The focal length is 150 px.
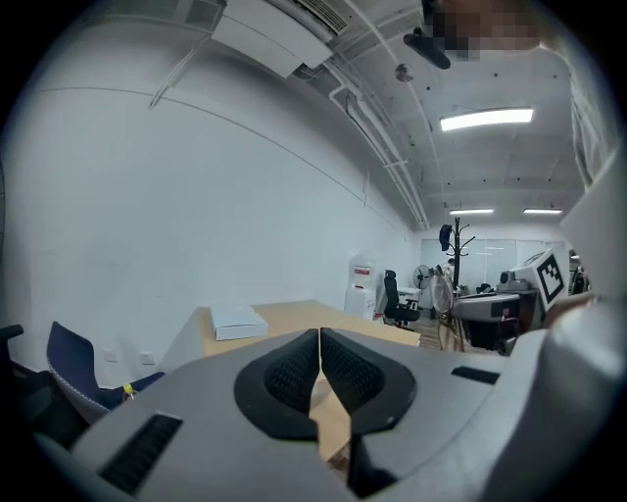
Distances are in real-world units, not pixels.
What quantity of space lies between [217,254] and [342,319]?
38.60 inches

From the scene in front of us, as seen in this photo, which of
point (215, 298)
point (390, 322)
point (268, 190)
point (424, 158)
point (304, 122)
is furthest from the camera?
point (424, 158)

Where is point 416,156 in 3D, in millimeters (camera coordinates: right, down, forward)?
(2446, -2323, 2783)

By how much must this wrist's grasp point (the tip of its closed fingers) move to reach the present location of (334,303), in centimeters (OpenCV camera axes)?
(22.8, 58.1, 165.8)

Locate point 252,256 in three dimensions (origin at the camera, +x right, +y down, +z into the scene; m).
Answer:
(-0.482, 0.031, 1.074)

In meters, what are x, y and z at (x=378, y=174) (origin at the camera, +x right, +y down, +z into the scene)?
(1.298, -1.616, 2.700)

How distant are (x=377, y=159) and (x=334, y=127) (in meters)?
1.43

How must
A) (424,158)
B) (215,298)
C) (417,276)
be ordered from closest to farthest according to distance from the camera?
1. (215,298)
2. (424,158)
3. (417,276)

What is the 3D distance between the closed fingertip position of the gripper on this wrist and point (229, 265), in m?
1.05

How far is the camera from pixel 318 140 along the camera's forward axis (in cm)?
153.4

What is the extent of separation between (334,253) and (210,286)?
1.30m

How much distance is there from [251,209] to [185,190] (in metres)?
0.48

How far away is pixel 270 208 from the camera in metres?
1.17

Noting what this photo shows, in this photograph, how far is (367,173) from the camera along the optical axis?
7.658 ft

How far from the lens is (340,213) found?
5.929 feet

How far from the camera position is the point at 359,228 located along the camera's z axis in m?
2.12

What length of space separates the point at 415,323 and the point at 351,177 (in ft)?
11.07

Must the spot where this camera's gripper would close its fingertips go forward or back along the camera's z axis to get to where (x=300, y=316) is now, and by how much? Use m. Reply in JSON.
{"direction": "forward", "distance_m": 0.870}

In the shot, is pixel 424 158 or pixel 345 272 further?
pixel 424 158

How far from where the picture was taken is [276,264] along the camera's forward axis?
1.22m

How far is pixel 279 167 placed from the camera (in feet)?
3.96

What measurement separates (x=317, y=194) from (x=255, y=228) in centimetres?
79.9

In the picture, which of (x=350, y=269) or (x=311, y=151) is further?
(x=350, y=269)

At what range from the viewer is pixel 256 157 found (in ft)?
3.44

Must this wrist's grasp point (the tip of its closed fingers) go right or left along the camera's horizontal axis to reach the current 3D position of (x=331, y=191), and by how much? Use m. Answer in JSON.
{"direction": "right", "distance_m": 0.185}

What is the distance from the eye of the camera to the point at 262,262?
3.704ft
